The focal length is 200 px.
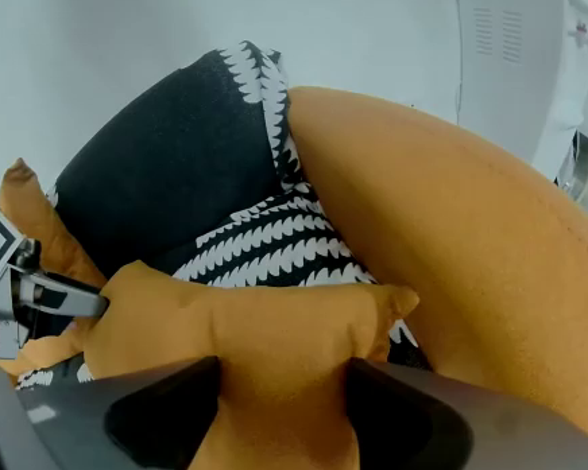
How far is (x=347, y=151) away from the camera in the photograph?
0.172 metres

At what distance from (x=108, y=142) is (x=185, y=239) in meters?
0.230

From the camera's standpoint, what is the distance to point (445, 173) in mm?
102

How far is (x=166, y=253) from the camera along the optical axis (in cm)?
36.6

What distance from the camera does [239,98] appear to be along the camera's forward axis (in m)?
0.290

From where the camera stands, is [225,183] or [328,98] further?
[225,183]

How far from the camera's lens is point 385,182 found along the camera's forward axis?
0.436ft

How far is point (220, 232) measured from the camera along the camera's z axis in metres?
0.348

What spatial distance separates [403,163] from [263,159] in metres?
0.254

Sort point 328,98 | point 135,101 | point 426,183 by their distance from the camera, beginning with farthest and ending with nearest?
point 135,101
point 328,98
point 426,183

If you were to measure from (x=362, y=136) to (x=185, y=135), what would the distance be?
277mm

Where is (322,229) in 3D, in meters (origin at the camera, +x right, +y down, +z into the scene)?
(0.043, -0.008, 0.303)

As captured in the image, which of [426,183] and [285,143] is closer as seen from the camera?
[426,183]

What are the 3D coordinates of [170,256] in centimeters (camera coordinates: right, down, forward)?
(-24.0, 3.8, 35.9)

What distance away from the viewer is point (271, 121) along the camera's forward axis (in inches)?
11.85

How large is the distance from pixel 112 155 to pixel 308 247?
1.212 ft

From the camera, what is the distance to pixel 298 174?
1.114 feet

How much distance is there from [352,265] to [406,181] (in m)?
0.139

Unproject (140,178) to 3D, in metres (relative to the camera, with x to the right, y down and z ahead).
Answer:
(-0.264, -0.105, 0.303)

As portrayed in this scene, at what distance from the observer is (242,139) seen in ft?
1.032

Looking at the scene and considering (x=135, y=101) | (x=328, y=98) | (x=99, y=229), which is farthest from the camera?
(x=99, y=229)

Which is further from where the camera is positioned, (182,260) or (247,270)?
(182,260)

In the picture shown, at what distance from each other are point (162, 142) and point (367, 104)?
0.305 m
